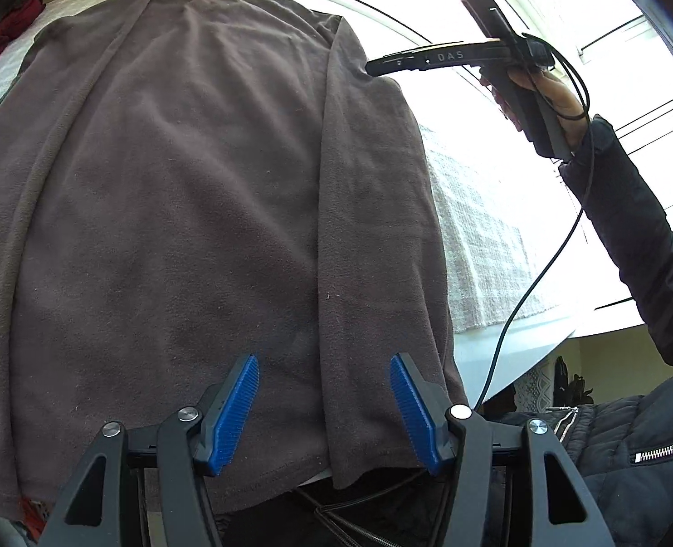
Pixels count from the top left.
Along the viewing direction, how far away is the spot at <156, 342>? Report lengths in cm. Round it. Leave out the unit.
11
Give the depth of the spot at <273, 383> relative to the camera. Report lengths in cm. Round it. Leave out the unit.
13
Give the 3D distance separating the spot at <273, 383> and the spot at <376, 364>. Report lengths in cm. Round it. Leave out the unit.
6
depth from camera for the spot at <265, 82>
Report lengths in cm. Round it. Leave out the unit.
17
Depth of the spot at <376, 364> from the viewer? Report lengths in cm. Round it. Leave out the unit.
15
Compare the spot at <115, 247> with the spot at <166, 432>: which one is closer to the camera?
spot at <166, 432>
